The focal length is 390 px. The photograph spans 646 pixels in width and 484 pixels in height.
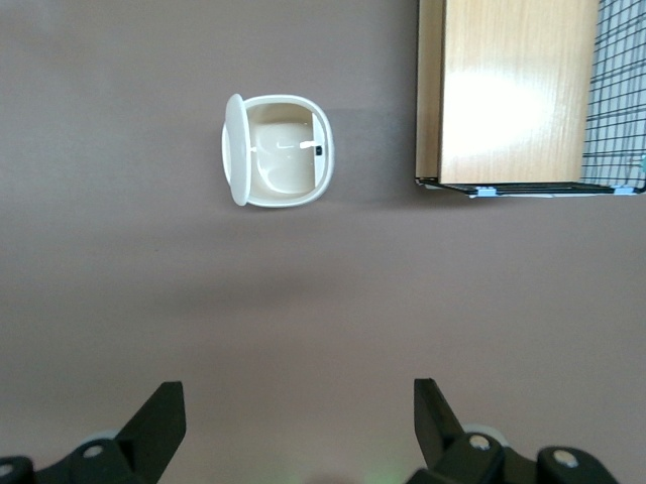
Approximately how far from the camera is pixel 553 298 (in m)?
0.622

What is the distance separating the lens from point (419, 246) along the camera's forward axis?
612 millimetres

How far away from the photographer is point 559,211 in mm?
593

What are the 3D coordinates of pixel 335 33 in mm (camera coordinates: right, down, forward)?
(12, -300, 554)

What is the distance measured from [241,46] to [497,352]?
62.5cm

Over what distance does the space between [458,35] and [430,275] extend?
1.142 ft

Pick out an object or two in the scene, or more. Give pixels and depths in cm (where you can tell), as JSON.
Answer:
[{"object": "trash can", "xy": [288, 191]}, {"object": "lid", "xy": [233, 148], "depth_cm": 46.2}]

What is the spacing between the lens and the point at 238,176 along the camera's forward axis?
1.511 feet

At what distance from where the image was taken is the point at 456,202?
596mm

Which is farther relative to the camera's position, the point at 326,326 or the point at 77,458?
the point at 326,326

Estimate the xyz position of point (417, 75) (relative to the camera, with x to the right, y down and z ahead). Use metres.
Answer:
(0.130, -0.243, 0.559)

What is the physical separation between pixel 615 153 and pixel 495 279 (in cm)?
27.8

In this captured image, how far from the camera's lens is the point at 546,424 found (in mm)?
665

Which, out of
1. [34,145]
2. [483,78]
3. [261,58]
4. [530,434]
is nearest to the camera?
[483,78]

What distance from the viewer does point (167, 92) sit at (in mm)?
578

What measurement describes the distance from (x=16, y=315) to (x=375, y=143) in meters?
0.669

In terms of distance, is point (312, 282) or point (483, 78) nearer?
point (483, 78)

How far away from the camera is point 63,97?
1.920 ft
